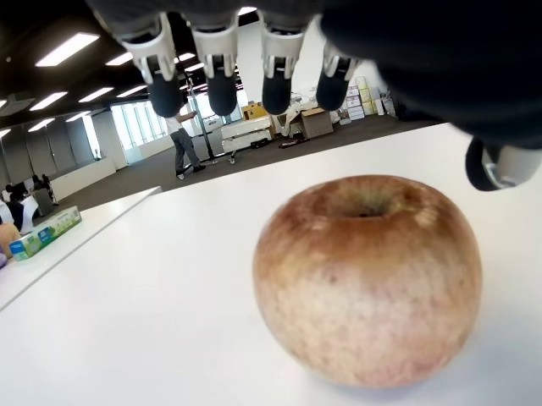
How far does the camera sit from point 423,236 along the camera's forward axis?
0.284 ft

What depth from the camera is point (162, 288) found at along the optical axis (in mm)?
251

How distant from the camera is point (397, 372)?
85 mm

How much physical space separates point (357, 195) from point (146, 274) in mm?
223

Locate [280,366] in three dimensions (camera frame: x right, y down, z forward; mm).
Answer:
(5, 70, 142)

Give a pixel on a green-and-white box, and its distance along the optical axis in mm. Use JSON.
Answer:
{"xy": [47, 231], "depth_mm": 528}

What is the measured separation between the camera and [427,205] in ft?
0.321

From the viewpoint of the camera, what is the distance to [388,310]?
0.081m

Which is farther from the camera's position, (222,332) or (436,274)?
(222,332)

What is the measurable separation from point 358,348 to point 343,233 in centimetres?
3.2

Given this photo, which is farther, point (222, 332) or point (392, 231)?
point (222, 332)

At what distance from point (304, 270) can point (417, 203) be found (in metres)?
0.040

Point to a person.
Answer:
(179, 136)

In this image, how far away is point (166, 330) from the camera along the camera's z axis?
0.191m

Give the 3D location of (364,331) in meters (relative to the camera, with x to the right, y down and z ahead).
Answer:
(0.024, 0.032, 0.083)

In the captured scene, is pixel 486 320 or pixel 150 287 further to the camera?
pixel 150 287

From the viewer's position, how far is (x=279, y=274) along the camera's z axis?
99mm

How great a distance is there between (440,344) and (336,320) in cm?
3.2

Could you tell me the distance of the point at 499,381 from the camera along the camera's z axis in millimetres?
90
